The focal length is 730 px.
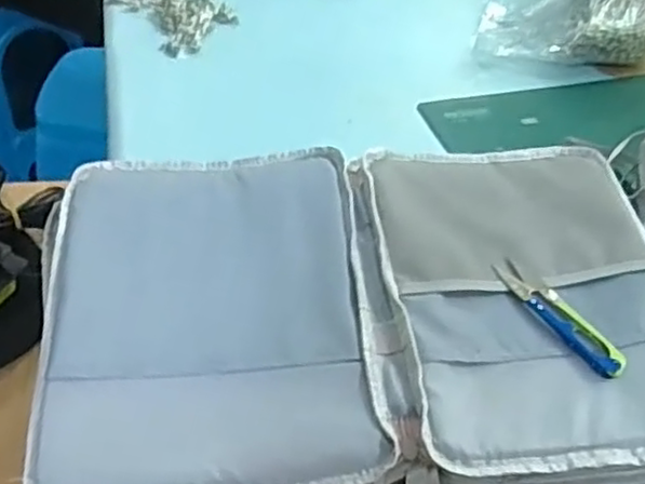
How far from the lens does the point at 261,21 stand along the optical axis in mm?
988

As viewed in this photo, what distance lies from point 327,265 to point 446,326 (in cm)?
9.5

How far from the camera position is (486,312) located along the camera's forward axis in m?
0.514

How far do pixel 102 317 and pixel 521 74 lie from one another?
631mm

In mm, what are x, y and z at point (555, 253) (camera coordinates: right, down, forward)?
(180, 9, 555)

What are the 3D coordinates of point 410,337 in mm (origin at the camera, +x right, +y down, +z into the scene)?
(58, 64, 482)

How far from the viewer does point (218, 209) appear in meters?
0.551

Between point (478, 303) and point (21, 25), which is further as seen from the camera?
point (21, 25)

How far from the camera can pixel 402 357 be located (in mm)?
481

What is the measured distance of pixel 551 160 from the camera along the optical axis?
0.622 meters

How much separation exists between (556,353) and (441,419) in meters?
0.105

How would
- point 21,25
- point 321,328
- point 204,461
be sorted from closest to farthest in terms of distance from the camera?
1. point 204,461
2. point 321,328
3. point 21,25

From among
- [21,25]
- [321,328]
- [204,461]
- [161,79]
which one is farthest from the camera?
[21,25]

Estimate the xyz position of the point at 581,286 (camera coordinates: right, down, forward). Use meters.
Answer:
(0.193, 0.033, 0.532)

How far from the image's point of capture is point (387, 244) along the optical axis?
1.791 feet

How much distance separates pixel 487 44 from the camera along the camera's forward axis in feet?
3.150

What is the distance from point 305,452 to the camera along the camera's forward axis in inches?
17.33

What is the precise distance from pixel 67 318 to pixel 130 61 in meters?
0.496

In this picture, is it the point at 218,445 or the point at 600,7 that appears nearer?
the point at 218,445

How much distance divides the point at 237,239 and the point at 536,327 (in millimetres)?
224

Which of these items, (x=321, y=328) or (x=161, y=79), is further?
(x=161, y=79)

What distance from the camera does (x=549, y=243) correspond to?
563 mm

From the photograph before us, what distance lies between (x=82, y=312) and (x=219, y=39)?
1.815 feet
